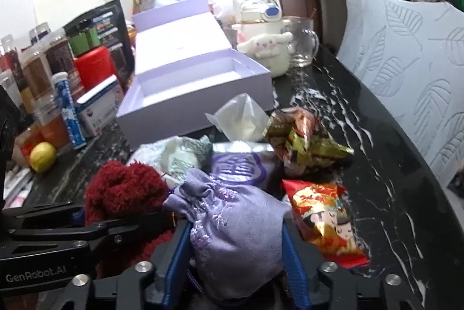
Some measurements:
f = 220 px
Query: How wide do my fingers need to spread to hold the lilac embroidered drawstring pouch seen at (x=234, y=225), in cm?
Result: Approx. 5.2 cm.
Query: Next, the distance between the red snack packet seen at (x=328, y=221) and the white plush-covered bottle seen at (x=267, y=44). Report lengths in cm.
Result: Approx. 32.6 cm.
